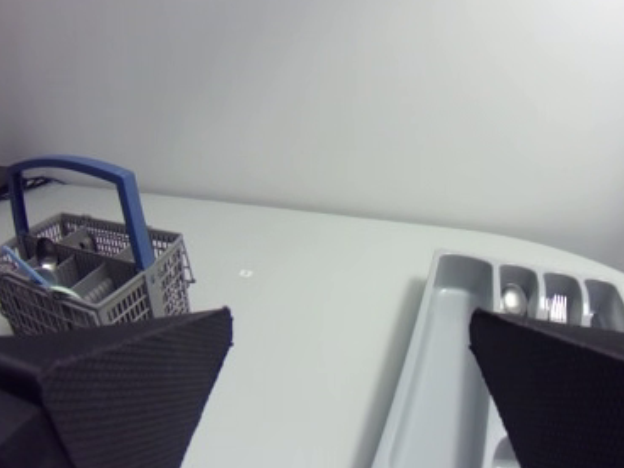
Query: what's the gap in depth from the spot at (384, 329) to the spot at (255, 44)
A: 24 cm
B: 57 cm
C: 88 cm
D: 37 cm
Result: A
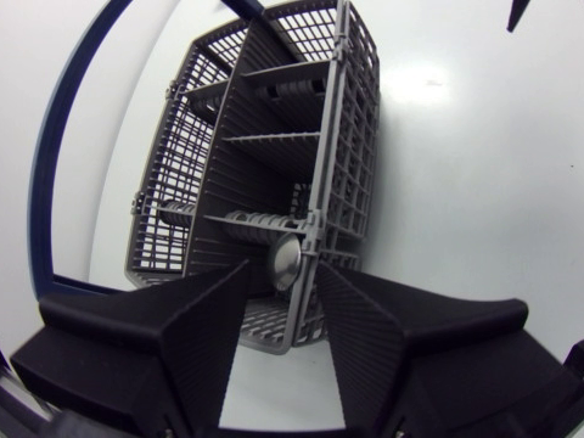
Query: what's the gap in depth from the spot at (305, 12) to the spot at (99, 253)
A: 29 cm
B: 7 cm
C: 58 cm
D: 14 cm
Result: A
